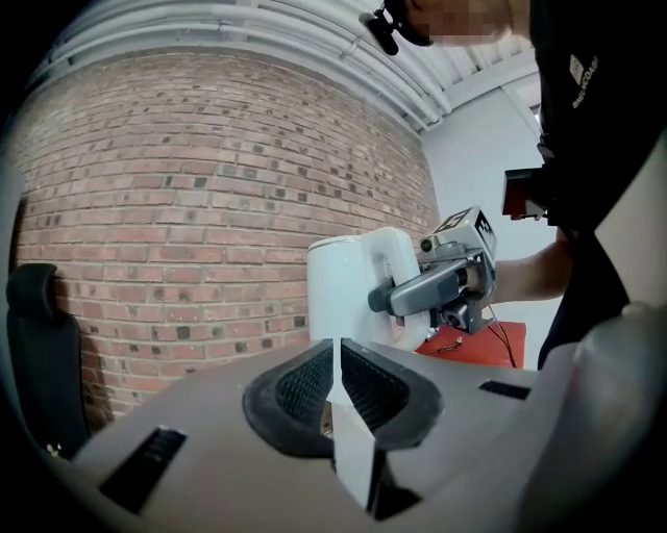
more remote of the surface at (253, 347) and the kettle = surface at (253, 347)
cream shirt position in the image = no cream shirt visible
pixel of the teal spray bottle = no teal spray bottle in view
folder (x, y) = can't see any folder
